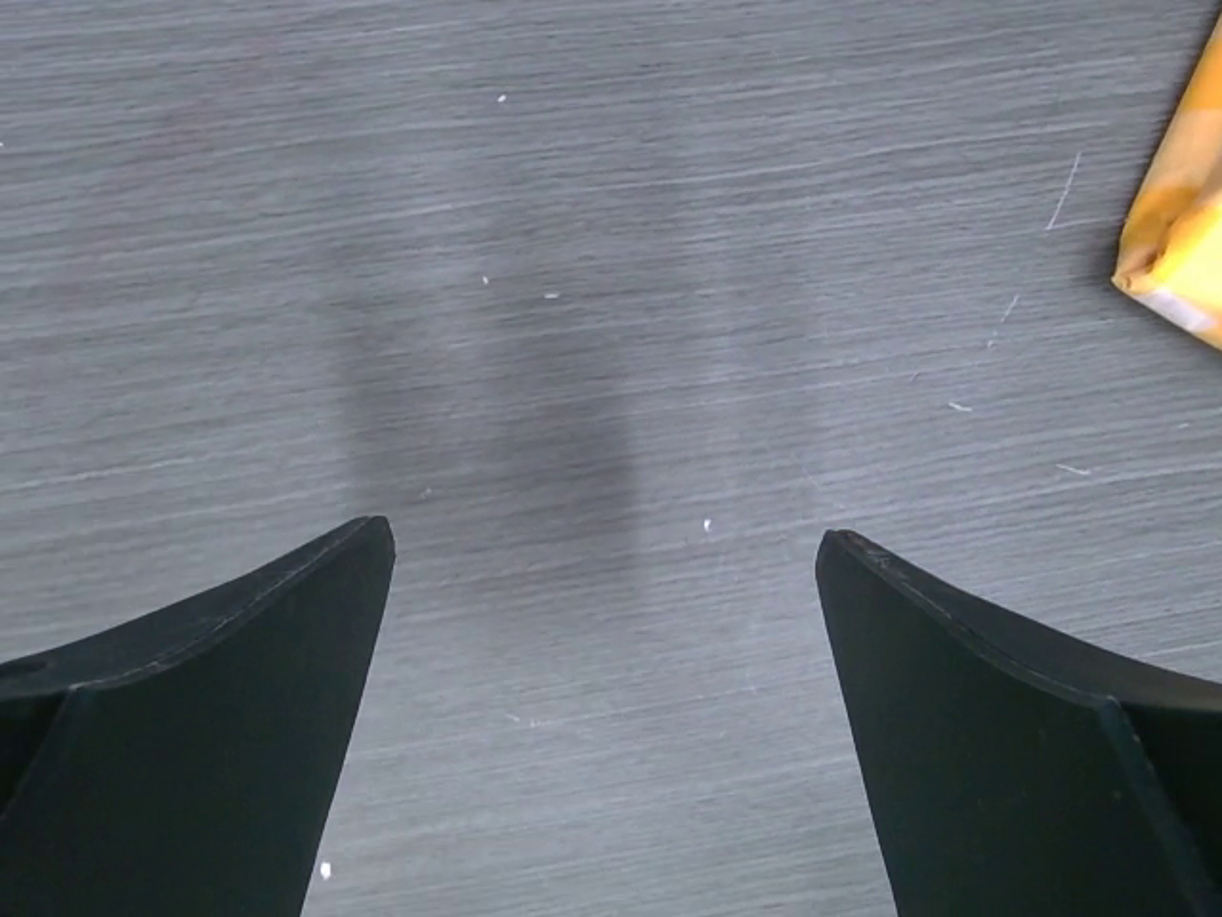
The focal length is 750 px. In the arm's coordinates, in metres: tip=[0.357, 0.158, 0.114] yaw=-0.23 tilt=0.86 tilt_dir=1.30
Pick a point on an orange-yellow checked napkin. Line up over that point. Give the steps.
Orange-yellow checked napkin: pixel (1169, 266)
Spot straight below the gripper: (591, 506)
Error right in the image ≈ 0.177 m
Error up in the image ≈ 0.075 m
Image right, in the arm's axes = (cos(yaw), sin(yaw)) = (cos(-0.23), sin(-0.23)) = (0.974, -0.228)
Image up, in the arm's axes = (-sin(yaw), cos(yaw)) = (0.228, 0.974)
Move = error right × image right + error up × image up = 0.177 × (0.974, -0.228) + 0.075 × (0.228, 0.974) = (0.189, 0.033) m
Goal = tip + move = (0.357, 0.158) + (0.189, 0.033) = (0.546, 0.191) m
Length of the move = √(0.189² + 0.033²) = 0.192 m
Already lined up (within 0.02 m)? 0.192 ≥ 0.02, so no
